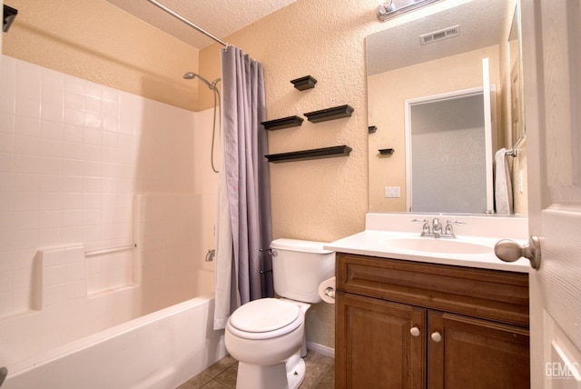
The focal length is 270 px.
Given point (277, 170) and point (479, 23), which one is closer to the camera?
point (479, 23)

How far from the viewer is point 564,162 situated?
16.4 inches

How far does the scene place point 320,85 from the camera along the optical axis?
1.83m

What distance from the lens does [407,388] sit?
987 millimetres

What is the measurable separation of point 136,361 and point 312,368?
38.6 inches

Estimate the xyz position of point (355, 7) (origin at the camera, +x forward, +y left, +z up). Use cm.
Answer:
(170, -41, 119)

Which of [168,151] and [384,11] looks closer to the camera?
[384,11]

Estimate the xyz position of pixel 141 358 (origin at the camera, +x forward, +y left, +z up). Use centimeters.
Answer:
(133, 74, -81)

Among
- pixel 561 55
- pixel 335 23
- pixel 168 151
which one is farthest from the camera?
pixel 168 151

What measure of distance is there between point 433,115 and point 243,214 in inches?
49.9

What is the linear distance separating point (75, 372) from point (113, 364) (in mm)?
147

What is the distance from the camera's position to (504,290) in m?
0.85

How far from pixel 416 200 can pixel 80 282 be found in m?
2.12

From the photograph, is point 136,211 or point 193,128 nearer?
point 136,211

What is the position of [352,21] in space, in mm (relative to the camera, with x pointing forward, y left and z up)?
(1712, -399, 1109)

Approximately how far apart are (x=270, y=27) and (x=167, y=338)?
87.4 inches

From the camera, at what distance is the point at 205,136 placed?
8.16 feet

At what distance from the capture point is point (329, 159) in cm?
180

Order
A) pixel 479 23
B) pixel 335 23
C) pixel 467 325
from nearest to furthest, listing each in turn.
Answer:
pixel 467 325 < pixel 479 23 < pixel 335 23

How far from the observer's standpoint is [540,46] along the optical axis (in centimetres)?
50

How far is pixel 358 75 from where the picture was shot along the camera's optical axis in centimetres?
170

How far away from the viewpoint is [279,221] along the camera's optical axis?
2.03 metres

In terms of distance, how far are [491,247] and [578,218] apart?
3.01 ft
